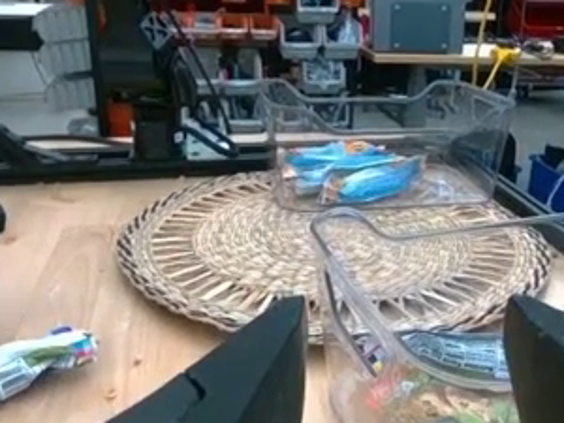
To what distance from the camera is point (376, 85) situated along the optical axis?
2.61 meters

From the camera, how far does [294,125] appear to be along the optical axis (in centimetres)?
68.5

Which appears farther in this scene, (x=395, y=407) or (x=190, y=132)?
(x=190, y=132)

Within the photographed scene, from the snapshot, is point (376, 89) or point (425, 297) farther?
point (376, 89)

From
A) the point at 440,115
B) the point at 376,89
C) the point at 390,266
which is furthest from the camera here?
the point at 376,89

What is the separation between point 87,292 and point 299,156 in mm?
273

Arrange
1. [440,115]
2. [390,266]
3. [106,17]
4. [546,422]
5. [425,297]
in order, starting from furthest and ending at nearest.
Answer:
[440,115], [106,17], [390,266], [425,297], [546,422]

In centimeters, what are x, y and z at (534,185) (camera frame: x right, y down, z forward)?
(138.5, -14.5, 319.5)

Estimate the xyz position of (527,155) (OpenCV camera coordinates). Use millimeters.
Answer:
(1408, -324, 3353)

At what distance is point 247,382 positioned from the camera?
72 millimetres

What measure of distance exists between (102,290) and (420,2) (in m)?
2.14

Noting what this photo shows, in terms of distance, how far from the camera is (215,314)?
426mm

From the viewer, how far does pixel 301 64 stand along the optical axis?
7.867ft

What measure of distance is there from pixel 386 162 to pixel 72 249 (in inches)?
12.79

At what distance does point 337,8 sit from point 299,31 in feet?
0.55

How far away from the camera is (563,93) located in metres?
4.71

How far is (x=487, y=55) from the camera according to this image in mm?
2384

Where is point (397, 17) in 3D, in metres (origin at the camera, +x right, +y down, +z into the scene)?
(0.451, -0.748, 2.319)

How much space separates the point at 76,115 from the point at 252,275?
286.9cm

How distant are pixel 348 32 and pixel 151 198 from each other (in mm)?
1894

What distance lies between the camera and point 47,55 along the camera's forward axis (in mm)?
2999

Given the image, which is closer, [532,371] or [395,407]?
[532,371]

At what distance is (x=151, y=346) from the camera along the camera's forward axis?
41.3cm
